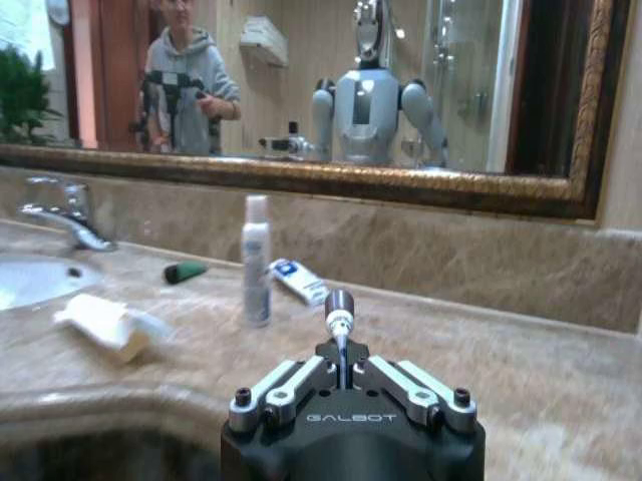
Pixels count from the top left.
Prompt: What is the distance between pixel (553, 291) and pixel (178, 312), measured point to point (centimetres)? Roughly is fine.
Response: It comes to 61cm.

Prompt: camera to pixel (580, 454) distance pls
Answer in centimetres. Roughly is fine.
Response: Somewhere near 28cm.

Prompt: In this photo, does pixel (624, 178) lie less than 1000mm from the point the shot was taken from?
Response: Yes

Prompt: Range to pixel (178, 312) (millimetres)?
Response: 497mm.

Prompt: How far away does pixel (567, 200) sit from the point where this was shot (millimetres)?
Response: Roughly 515mm.

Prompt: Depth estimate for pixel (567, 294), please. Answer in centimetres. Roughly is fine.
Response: It's about 53cm away.

